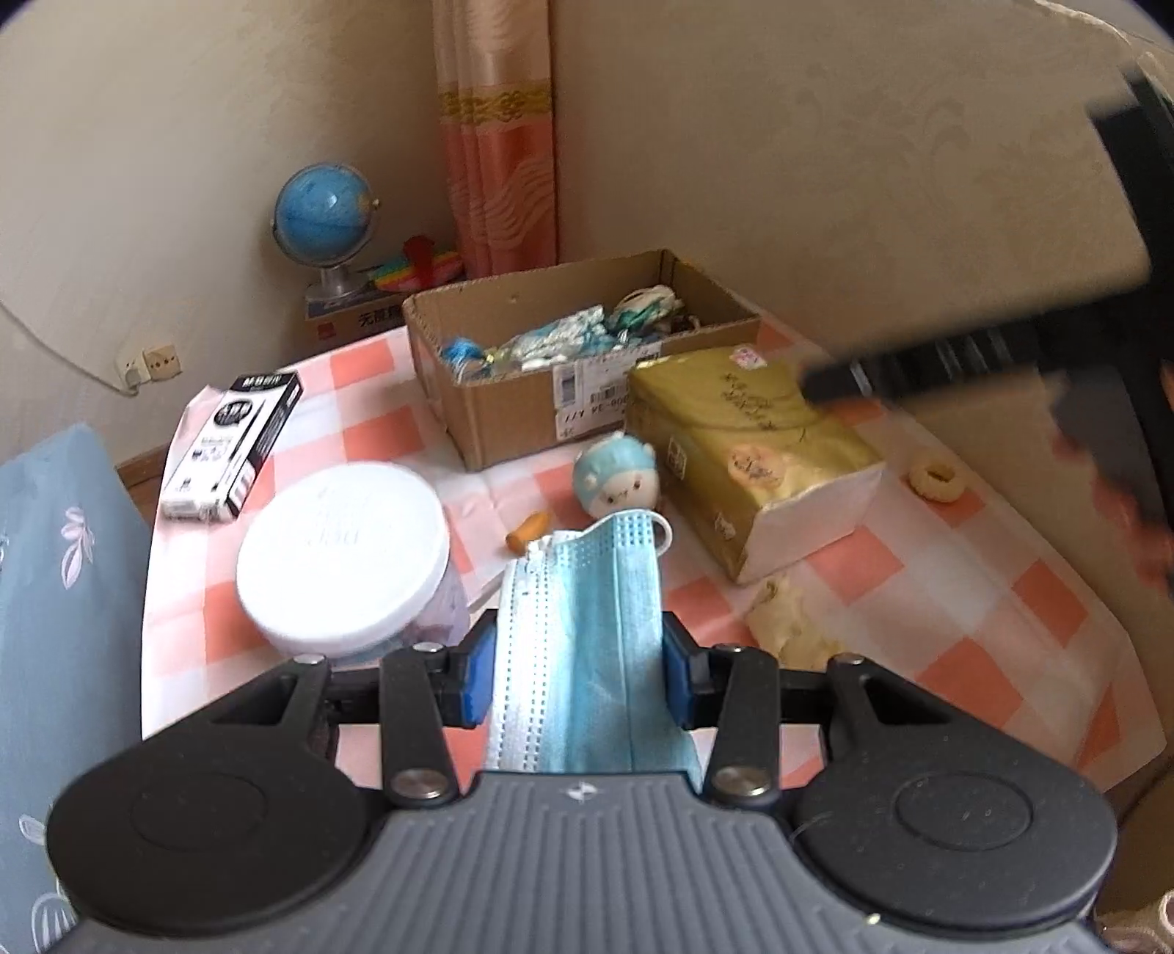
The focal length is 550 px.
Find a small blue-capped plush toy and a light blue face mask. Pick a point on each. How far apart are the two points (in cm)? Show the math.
Small blue-capped plush toy: at (617, 481), depth ≈ 28.4 cm
Light blue face mask: at (588, 632), depth ≈ 13.6 cm
Difference in the image plane ≈ 4.5 cm
Depth difference = 28.4 - 13.6 = 14.8 cm
Total distance = √(difference in the image plane² + depth difference²) = √(4.5² + 14.8²) = 15.5 cm
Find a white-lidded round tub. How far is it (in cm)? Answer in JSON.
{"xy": [345, 551], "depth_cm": 21.3}
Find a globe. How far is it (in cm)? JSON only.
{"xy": [323, 213], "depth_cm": 84.1}
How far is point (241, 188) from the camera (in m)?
0.86
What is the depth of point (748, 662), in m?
0.10
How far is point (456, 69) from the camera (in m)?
0.67
